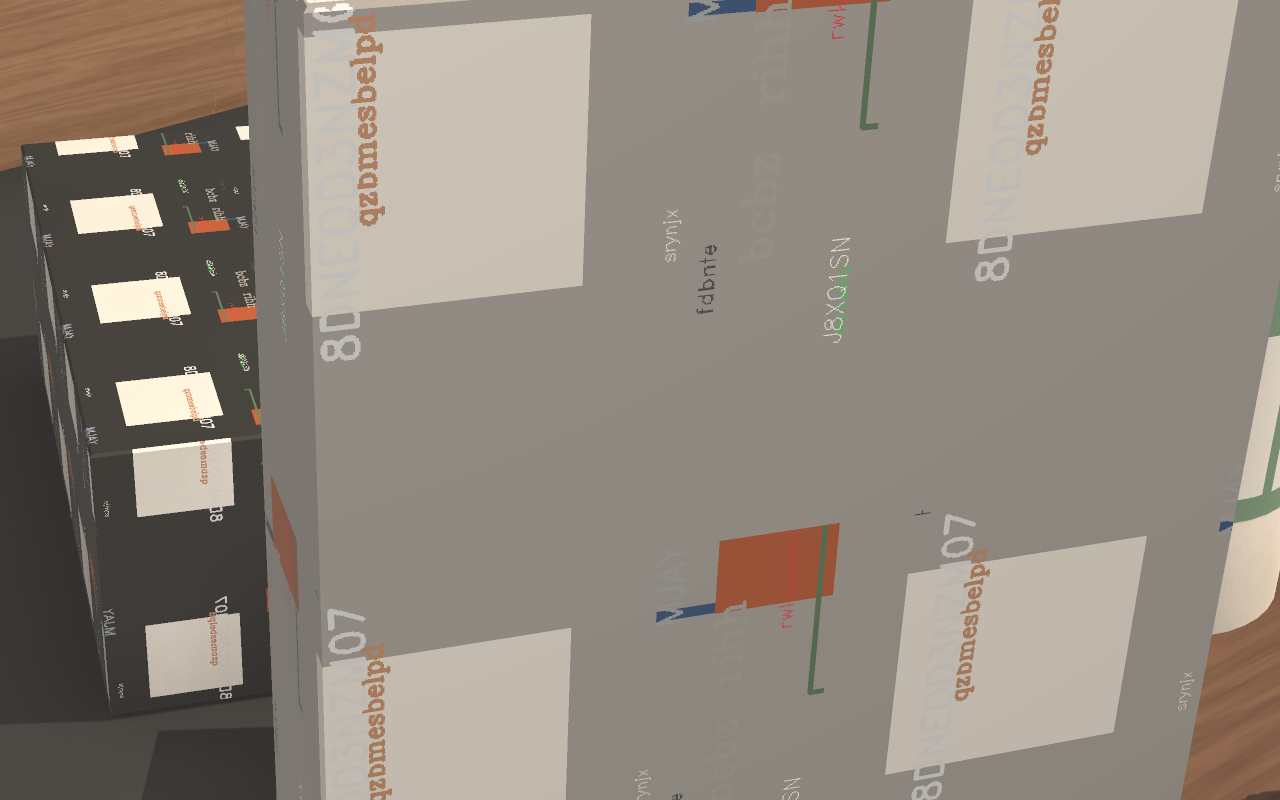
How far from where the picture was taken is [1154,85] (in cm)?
45.1

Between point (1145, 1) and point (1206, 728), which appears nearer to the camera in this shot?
point (1145, 1)

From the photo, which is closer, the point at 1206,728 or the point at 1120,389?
the point at 1120,389

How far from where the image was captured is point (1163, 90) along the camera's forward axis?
45.2 cm

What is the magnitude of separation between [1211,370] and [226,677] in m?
0.315

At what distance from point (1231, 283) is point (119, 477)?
30.6 centimetres

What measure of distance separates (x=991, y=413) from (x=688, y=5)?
0.366 ft

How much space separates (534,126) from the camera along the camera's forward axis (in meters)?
0.414

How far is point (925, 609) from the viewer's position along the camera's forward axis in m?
0.495

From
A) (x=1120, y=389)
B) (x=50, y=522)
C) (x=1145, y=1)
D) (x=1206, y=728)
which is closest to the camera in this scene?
(x=1145, y=1)

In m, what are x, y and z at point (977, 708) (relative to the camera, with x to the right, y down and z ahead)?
(0.070, 0.064, 0.514)

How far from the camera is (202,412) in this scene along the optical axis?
66.3 cm

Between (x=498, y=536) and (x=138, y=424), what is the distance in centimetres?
23.1

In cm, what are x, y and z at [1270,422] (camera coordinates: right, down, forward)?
(18.1, 0.6, 70.6)

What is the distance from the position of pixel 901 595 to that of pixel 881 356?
0.186 ft

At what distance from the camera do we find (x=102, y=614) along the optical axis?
666mm

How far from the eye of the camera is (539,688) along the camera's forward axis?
1.553 ft

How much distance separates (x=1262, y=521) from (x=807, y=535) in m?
0.292

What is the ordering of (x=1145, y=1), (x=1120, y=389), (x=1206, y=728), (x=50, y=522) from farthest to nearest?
(x=50, y=522) → (x=1206, y=728) → (x=1120, y=389) → (x=1145, y=1)

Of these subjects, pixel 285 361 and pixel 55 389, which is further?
pixel 55 389

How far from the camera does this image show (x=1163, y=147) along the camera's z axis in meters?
0.458

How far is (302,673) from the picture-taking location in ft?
1.568

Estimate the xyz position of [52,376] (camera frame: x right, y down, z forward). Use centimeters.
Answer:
(-18.6, -0.7, 78.0)
